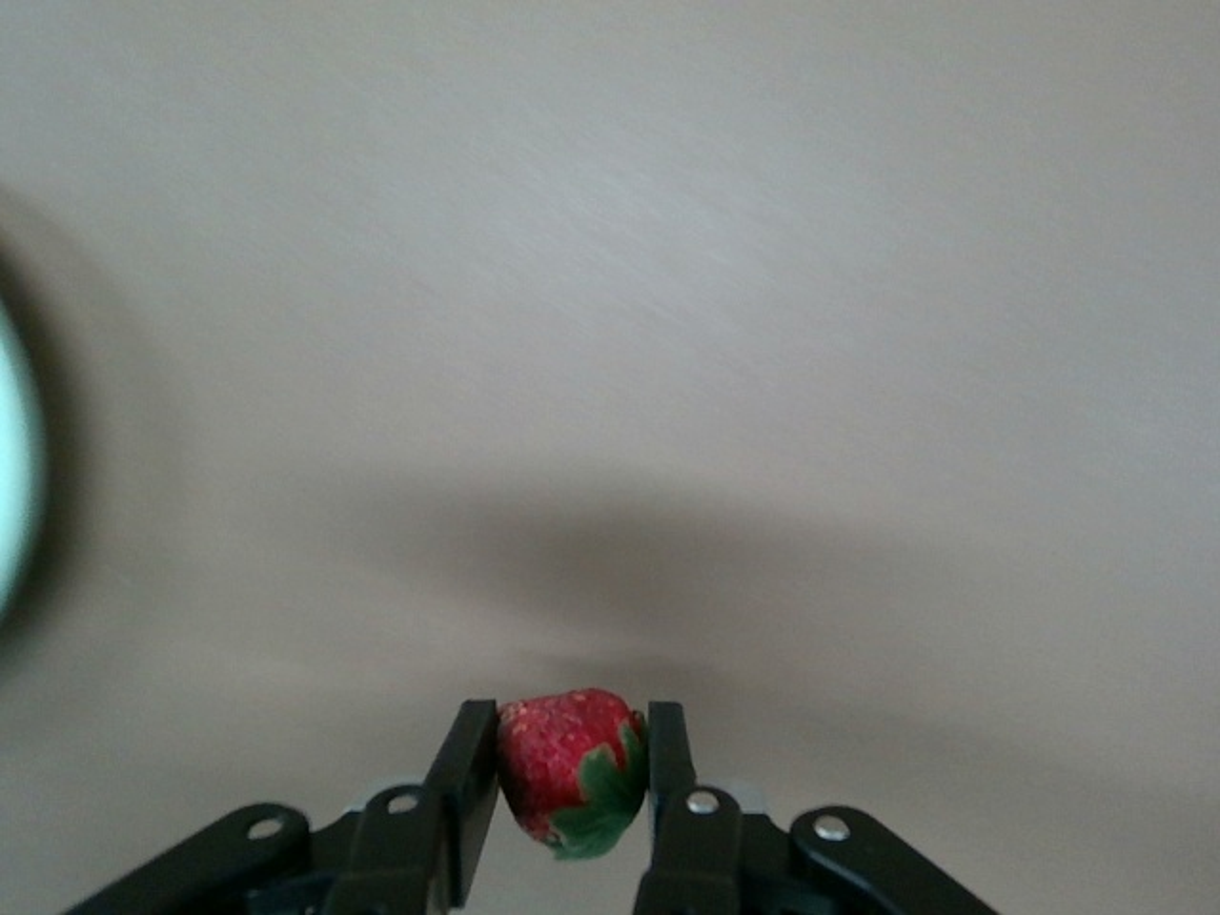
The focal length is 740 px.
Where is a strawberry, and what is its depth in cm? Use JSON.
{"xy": [567, 774], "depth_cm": 14.1}
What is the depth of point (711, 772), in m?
0.24
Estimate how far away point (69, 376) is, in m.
0.23
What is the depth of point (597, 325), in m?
0.22
